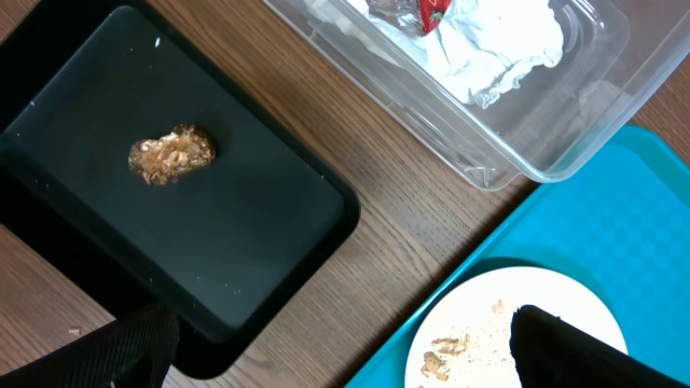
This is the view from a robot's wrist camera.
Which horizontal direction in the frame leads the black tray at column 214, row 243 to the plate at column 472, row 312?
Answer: right
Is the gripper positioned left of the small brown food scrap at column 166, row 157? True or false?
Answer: false
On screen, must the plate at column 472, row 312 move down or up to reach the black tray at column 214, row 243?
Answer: up
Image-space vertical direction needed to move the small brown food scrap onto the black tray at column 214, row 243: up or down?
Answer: down
